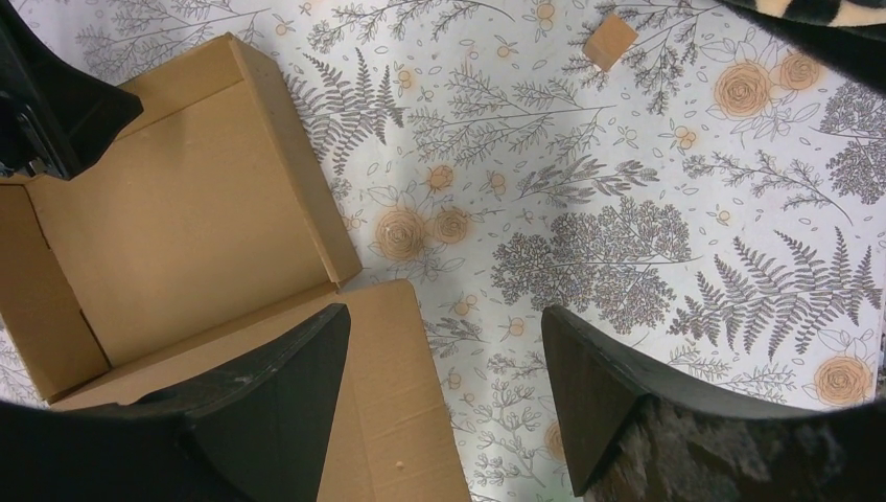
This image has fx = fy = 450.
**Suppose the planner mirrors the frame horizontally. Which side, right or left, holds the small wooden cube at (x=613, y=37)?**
left

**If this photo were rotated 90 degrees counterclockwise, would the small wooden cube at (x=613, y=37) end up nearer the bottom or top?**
top

